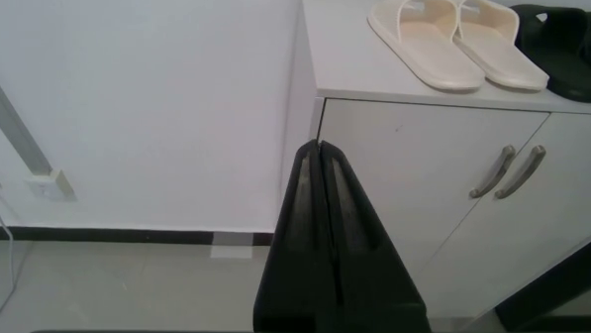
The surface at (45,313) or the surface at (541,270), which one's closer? the surface at (541,270)
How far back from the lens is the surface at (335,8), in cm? 40.2cm
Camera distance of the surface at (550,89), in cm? 31.5cm
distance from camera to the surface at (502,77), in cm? 29.6cm
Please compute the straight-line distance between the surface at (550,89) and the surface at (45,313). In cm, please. 99.8cm
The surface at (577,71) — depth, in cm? 32.2cm
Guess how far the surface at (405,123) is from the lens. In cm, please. 29.7cm
